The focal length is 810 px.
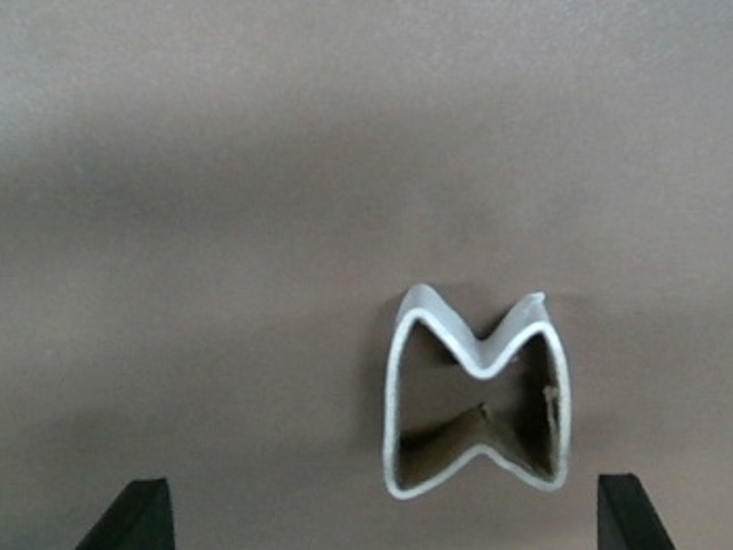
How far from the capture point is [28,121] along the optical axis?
0.183 metres

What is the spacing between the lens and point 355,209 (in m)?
0.183

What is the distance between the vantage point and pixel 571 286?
0.603 feet

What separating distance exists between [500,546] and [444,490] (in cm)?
2.1

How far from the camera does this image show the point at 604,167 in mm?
175

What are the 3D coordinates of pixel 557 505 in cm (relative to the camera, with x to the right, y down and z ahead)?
(4.7, 5.6, 19.9)

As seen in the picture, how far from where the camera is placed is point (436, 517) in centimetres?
20.2

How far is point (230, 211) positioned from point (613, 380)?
9.8cm

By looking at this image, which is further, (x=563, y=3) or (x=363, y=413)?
(x=363, y=413)

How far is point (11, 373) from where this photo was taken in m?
0.200

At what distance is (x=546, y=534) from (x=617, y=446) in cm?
2.8

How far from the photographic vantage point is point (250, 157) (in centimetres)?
18.1

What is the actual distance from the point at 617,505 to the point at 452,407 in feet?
0.202

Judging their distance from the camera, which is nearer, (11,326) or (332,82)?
(332,82)

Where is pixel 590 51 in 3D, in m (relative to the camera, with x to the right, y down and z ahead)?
(0.049, -0.049, 0.168)

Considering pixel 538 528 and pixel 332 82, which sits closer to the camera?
pixel 332 82

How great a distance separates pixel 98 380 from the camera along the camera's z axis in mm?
199

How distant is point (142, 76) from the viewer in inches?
7.01

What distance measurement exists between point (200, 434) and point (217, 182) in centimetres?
6.2

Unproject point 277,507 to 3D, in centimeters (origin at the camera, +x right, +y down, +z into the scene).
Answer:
(-2.1, 5.6, 20.5)

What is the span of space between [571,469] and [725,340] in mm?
48
